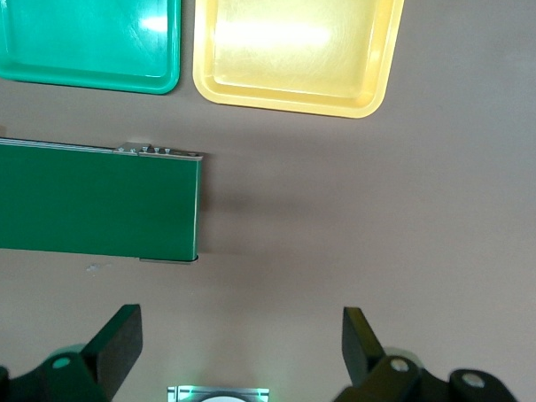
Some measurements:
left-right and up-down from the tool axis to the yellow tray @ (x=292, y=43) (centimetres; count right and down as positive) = [5, -23]
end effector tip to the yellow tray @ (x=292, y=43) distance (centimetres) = 41
